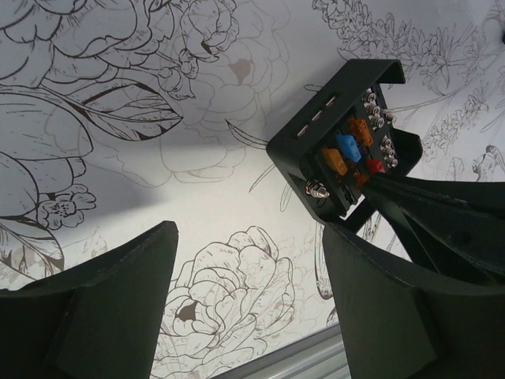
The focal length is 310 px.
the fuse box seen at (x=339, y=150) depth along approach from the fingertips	0.05 m
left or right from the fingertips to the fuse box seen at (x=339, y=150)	right
